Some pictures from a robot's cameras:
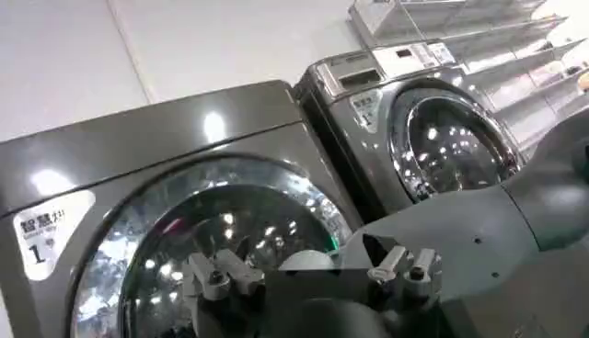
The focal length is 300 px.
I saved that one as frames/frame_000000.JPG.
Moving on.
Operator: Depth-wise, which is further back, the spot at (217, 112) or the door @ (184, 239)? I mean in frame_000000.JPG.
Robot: spot at (217, 112)
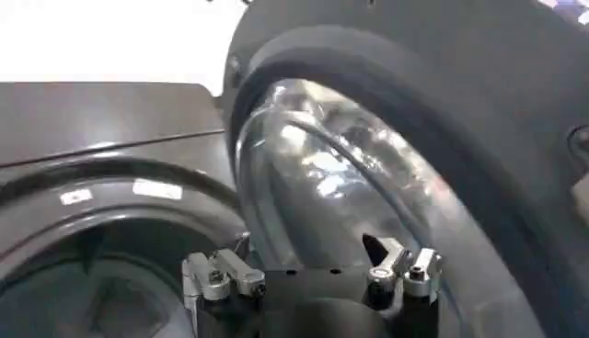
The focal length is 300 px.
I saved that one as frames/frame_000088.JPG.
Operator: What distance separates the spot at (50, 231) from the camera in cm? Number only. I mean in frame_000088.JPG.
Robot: 38.4
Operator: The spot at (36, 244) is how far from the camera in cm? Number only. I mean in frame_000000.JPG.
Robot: 49.4
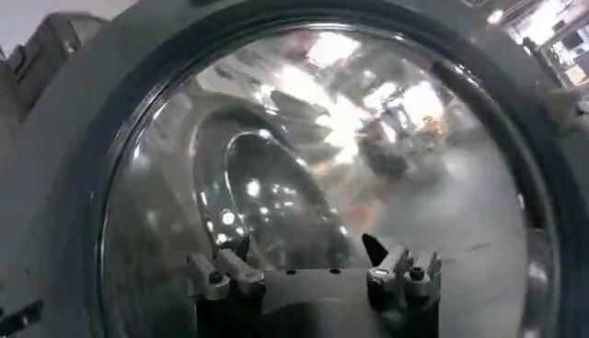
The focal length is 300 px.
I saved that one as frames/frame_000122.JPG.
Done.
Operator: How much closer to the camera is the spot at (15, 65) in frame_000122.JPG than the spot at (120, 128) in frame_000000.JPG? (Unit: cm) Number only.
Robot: 20.8
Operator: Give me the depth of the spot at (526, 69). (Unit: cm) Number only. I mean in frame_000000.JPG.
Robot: 330.1
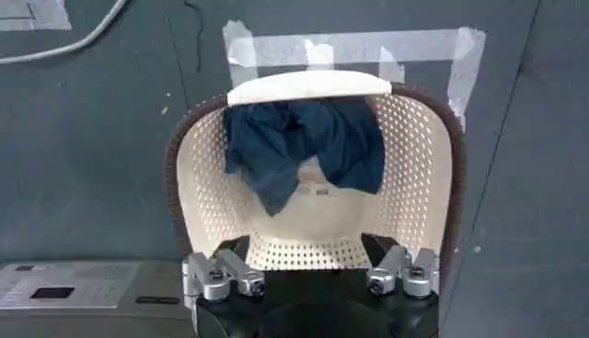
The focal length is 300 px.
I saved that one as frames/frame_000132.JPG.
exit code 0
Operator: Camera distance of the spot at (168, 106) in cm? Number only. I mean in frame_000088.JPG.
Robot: 61.4
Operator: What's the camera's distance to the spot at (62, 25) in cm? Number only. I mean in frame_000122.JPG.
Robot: 45.4
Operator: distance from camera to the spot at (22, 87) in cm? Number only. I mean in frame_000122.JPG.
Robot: 39.2
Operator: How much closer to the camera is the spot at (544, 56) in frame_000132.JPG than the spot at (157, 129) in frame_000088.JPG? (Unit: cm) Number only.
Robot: 12.6
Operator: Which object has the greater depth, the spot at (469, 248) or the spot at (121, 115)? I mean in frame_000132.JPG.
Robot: spot at (469, 248)
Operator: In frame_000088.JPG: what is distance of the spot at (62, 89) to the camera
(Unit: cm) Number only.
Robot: 49.1
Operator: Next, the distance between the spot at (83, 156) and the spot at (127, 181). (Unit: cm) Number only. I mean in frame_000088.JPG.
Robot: 7.0
